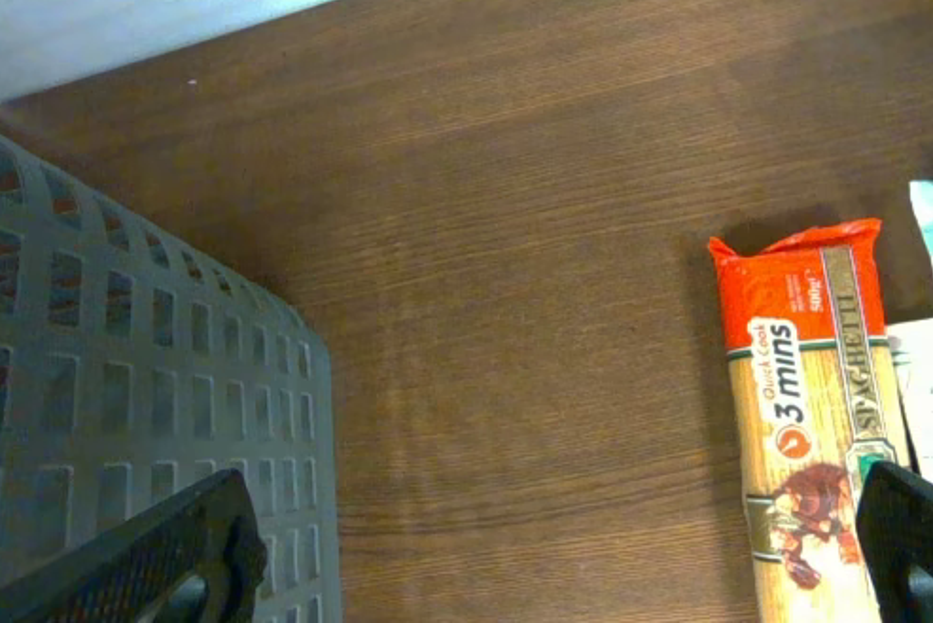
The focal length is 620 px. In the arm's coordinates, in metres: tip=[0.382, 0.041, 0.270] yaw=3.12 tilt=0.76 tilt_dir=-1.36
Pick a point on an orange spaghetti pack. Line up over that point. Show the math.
Orange spaghetti pack: pixel (809, 349)
Going straight down, the gripper lands at: (661, 471)
Offset right in the image ≈ 0.081 m
Offset up in the image ≈ 0.063 m
Image right, in the arm's axes = (cos(yaw), sin(yaw)) = (cos(3.12), sin(3.12)) = (-1.000, 0.022)
Image up, in the arm's axes = (-sin(yaw), cos(yaw)) = (-0.022, -1.000)
Move = offset right * image right + offset up * image up = 0.081 * (-1.000, 0.022) + 0.063 * (-0.022, -1.000) = (-0.082, -0.061) m
New position = tip + move = (0.382, 0.041) + (-0.082, -0.061) = (0.300, -0.020) m
Length of the move = sqrt((-0.082)^2 + (-0.061)^2) = 0.102 m
Lined up before moving (within 0.02 m)? 0.102 >= 0.02, so no
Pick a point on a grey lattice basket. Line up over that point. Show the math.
Grey lattice basket: pixel (144, 370)
Going straight down, the gripper lands at: (661, 471)
Offset right in the image ≈ -0.182 m
Offset up in the image ≈ 0.037 m
Image right, in the arm's axes = (cos(yaw), sin(yaw)) = (cos(3.12), sin(3.12)) = (-1.000, 0.022)
Image up, in the arm's axes = (-sin(yaw), cos(yaw)) = (-0.022, -1.000)
Move = offset right * image right + offset up * image up = -0.182 * (-1.000, 0.022) + 0.037 * (-0.022, -1.000) = (0.181, -0.041) m
New position = tip + move = (0.382, 0.041) + (0.181, -0.041) = (0.563, 0.000) m
Length of the move = sqrt(0.181^2 + (-0.041)^2) = 0.186 m
Lined up before moving (within 0.02 m)? 0.186 >= 0.02, so no
